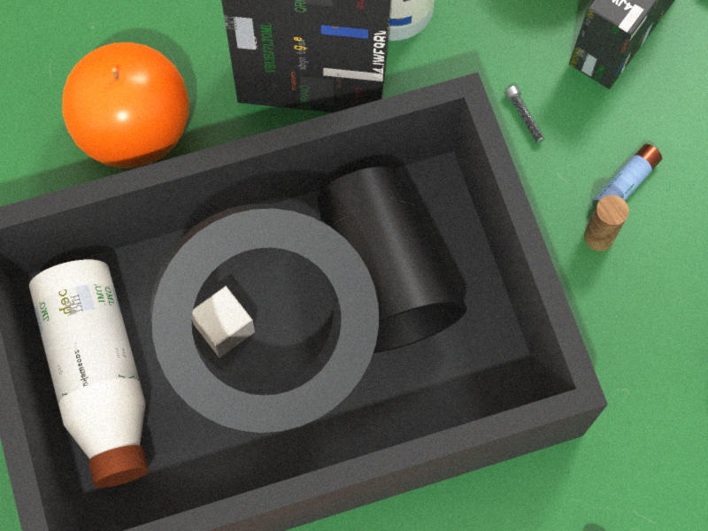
* **pixel (293, 481) range from camera:** 67.0 centimetres
* **lens-to-pixel (659, 5) distance:** 79.8 centimetres
* **depth at the bolt at (524, 112):** 81.6 centimetres
* **far object pixel (98, 11) vs the cup at (393, 255):** Pixel (98, 11)
* **the bottle at (92, 367) camera distance:** 71.6 centimetres
* **pixel (293, 68) distance from lens:** 77.3 centimetres
* **the battery at (631, 173) distance to camera:** 79.5 centimetres
